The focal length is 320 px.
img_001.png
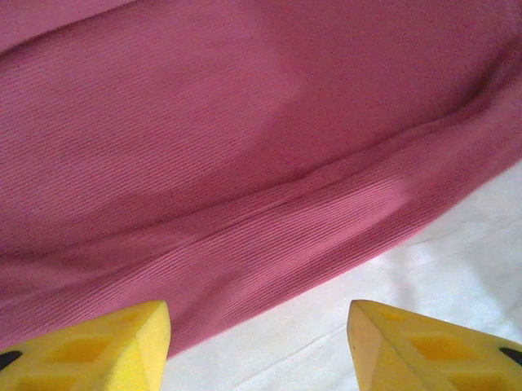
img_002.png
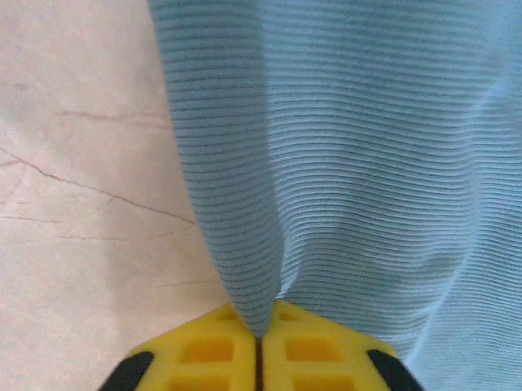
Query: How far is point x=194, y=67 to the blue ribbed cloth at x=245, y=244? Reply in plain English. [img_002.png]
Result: roughly 4.2cm
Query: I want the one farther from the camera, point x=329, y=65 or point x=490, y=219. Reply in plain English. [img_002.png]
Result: Probably point x=490, y=219.
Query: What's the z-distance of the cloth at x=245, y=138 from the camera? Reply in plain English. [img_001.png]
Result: It's 15.8cm away.
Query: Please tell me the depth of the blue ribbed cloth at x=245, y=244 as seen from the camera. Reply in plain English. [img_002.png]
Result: Somewhere near 7.9cm.
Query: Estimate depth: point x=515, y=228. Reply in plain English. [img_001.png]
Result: Roughly 20.6cm from the viewpoint.
